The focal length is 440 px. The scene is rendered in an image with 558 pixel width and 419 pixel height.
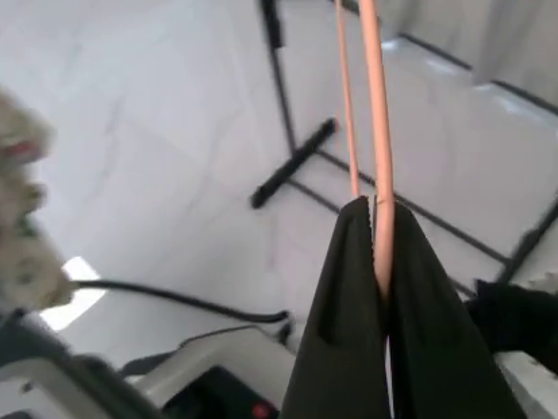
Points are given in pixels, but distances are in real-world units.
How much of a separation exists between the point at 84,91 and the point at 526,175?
1589 mm

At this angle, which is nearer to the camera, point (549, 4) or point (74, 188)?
point (549, 4)

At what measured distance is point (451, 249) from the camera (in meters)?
1.19

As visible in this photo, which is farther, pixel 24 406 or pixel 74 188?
pixel 74 188

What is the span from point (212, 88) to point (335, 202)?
0.68 meters

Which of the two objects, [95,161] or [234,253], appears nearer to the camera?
[234,253]

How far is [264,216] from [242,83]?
586 millimetres

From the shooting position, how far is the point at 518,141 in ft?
4.41

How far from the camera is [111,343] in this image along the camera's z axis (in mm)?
1194

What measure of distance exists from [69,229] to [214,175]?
18.14 inches

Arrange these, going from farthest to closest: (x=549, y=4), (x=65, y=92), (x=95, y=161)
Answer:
(x=65, y=92)
(x=95, y=161)
(x=549, y=4)

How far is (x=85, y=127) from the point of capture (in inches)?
64.38

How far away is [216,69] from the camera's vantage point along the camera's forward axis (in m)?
1.71

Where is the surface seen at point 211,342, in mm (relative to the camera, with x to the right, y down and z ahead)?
(-132, 267, 889)

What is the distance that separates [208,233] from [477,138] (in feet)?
3.00

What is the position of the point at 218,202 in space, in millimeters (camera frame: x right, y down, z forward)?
(-183, -22, 1393)

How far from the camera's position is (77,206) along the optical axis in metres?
1.46

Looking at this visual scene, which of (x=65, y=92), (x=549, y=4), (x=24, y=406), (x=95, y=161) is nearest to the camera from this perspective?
(x=24, y=406)

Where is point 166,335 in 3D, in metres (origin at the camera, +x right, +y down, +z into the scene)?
(-0.291, 0.334, 1.185)

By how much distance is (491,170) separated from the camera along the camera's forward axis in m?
1.30

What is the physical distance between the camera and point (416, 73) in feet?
5.11

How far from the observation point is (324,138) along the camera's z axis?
4.743 ft

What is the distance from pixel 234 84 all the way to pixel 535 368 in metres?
1.37
